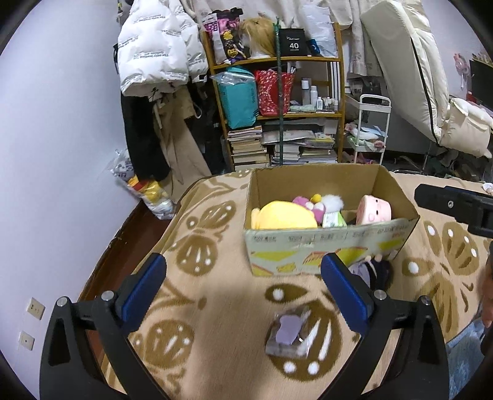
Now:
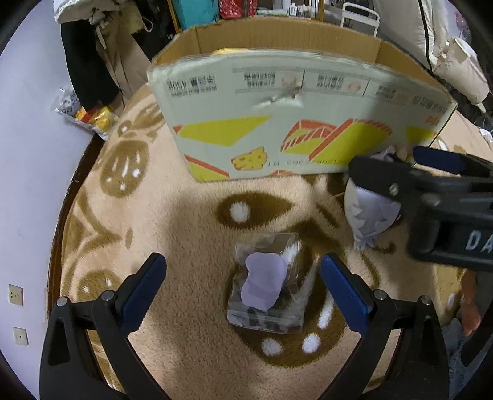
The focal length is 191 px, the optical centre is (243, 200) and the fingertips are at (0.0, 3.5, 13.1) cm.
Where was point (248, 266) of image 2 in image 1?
[281, 322]
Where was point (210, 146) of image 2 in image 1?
[267, 261]
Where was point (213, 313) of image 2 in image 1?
[257, 347]
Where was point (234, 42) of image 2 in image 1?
[279, 183]
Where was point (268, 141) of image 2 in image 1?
[296, 260]
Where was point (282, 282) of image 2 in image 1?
[298, 331]
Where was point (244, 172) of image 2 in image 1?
[282, 273]
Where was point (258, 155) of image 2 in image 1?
[291, 265]
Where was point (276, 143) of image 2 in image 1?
[300, 261]
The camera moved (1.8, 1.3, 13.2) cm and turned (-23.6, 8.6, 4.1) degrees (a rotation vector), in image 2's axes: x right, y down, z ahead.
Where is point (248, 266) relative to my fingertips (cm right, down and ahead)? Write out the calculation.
Match in image 1: (281, 322)
Lens distortion: too large to triangulate
Depth by eye: about 13.1 cm
Right of the camera: about 0.3 cm
Down from the camera: about 4.8 cm
Offset = (right, down, depth) - fingertips = (0.3, 4.8, 13.1) - (0.0, 3.5, 13.1) = (0.3, 1.3, 0.0) cm
Between the fingers? maybe
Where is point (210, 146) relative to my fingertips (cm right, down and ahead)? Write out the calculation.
Match in image 1: (267, 261)
Lens distortion: too large to triangulate
Depth by eye: about 12.6 cm
Right of the camera: about -2.3 cm
Down from the camera: about -3.7 cm
Offset = (right, down, depth) - fingertips = (-2.3, -3.7, 12.6) - (0.0, 3.5, 13.1) = (-2.3, -7.2, -0.5) cm
Between the fingers? no
